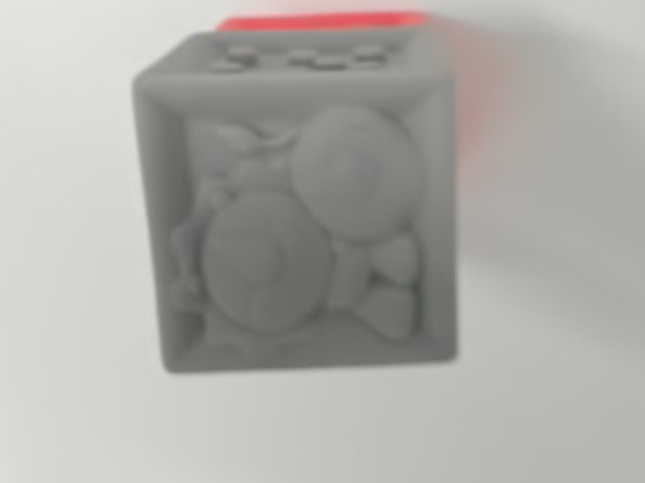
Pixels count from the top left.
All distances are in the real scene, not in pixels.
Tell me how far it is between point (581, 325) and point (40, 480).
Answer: 17.5 cm.
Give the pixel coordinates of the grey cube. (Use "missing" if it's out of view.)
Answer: (302, 204)
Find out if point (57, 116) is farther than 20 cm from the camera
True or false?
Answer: True.
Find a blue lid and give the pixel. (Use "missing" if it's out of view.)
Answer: missing
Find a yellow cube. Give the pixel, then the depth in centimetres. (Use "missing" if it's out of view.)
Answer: missing
